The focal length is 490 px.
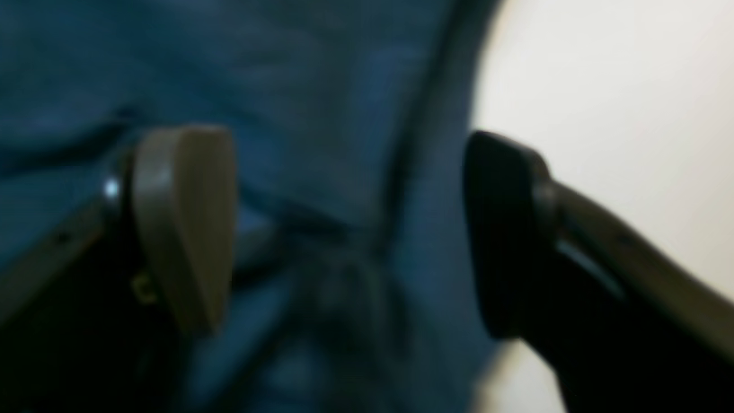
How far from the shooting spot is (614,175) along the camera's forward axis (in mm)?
191

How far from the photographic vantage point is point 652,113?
0.194 metres

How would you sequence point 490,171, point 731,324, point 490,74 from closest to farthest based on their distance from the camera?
1. point 731,324
2. point 490,171
3. point 490,74

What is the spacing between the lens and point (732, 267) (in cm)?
20.4

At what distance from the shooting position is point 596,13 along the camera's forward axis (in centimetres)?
18.8

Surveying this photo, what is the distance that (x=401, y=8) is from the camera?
0.508 ft

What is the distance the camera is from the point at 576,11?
0.186m

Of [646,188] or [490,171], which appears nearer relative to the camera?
[490,171]

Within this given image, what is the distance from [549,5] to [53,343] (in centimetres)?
18.7

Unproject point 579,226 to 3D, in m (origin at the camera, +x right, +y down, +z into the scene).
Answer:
(0.032, 0.003, 0.077)

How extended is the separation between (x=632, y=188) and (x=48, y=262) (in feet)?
0.633

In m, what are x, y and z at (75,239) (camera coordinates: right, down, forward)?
(-0.045, 0.005, 0.074)

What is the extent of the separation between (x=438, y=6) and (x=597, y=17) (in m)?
0.073

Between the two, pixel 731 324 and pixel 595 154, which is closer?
pixel 731 324

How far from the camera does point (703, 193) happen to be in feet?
0.657

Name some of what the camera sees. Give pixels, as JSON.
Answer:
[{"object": "cloth", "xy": [41, 58]}]

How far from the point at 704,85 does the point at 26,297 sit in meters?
0.233

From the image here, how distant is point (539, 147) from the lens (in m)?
0.184
